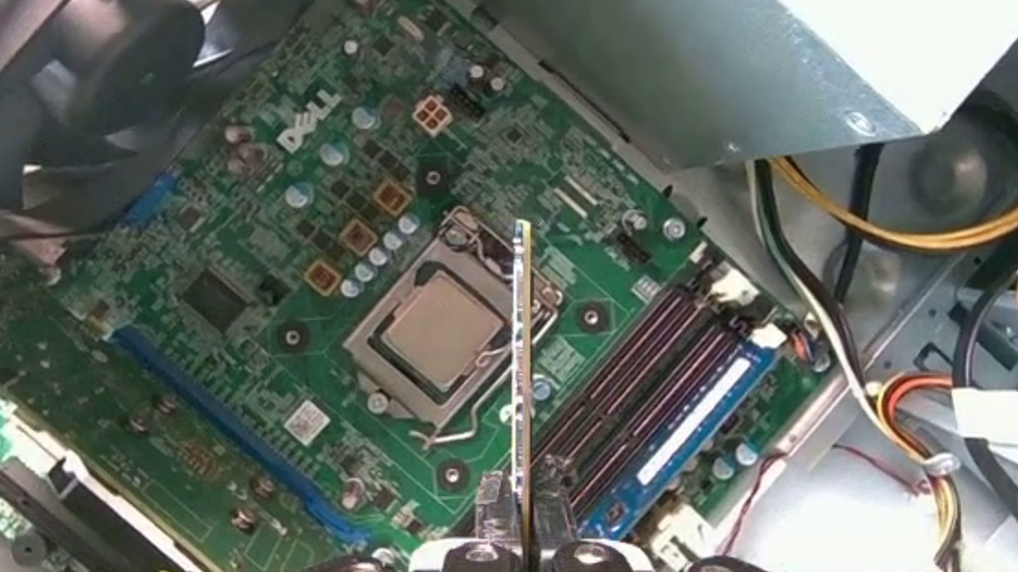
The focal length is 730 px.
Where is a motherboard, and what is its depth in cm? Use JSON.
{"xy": [271, 361], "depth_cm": 25.8}
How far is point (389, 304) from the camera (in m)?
0.255
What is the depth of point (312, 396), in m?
0.259
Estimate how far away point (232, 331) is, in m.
0.258
